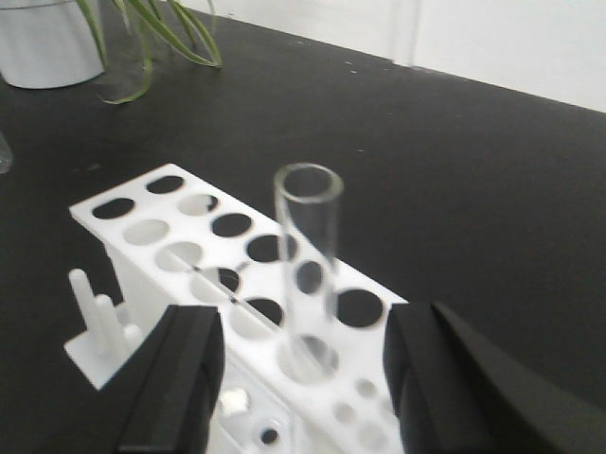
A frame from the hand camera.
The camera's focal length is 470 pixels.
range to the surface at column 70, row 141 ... 52.7 centimeters
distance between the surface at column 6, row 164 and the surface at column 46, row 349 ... 26.0 centimeters
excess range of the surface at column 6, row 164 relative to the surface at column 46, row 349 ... 17.3 centimeters
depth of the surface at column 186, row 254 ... 24.1 centimeters
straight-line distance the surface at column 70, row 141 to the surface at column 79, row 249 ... 19.7 centimeters
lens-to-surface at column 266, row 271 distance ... 22.6 centimeters
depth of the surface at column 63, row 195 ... 44.3 centimeters
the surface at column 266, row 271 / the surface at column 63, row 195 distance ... 30.4 centimeters
